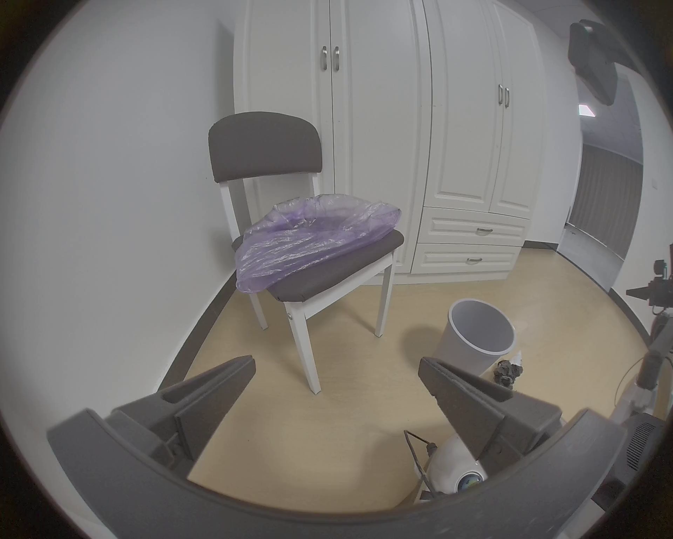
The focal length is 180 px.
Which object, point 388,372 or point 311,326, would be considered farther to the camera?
point 311,326

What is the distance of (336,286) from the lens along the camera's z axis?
1.215ft

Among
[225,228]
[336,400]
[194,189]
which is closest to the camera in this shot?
[336,400]

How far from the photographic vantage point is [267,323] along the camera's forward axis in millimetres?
784

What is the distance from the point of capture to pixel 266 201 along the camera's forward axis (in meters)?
0.74

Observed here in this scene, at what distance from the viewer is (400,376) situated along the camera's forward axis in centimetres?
55.7

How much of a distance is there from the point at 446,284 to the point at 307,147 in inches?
40.07

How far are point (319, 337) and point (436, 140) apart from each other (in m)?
0.95

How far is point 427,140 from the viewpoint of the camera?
1.960 ft

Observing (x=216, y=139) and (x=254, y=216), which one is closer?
(x=216, y=139)

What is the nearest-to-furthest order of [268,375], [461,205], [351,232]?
[351,232] < [268,375] < [461,205]

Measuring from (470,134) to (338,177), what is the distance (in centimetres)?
63.0

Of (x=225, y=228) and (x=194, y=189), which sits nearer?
(x=194, y=189)

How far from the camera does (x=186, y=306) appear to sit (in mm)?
611

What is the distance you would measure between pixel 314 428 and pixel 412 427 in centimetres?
28.9

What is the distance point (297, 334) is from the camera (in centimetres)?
34.9

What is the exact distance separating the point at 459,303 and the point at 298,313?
510mm

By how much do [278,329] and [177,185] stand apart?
2.420ft

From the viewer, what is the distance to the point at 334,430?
0.42 m

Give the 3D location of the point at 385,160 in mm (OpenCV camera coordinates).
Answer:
(202, -445, 654)

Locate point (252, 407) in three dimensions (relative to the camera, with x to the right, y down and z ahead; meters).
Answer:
(-0.268, 0.442, 0.467)

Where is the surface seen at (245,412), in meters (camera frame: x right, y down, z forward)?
(-0.290, 0.454, 0.449)

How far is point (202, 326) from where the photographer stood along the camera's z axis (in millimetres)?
682
